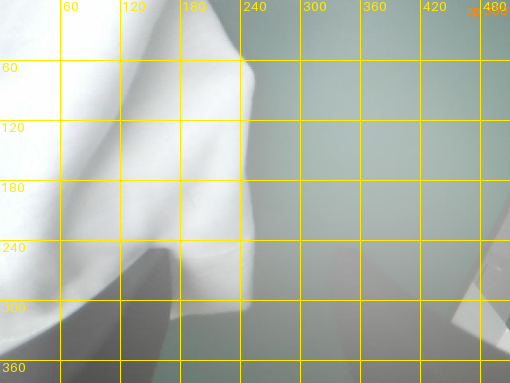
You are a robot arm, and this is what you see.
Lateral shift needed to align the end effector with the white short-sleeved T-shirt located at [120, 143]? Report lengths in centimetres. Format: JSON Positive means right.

{"right_cm": -3.7}

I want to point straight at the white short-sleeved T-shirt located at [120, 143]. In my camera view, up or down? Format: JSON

{"answer": "up"}

